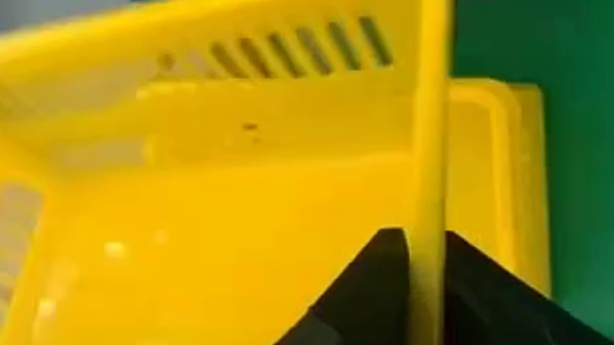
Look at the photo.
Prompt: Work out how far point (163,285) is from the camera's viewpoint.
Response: 17.9cm, roughly.

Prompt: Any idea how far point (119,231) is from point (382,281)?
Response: Roughly 12.7cm in a straight line.

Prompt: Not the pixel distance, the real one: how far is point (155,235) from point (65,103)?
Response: About 4.3cm.

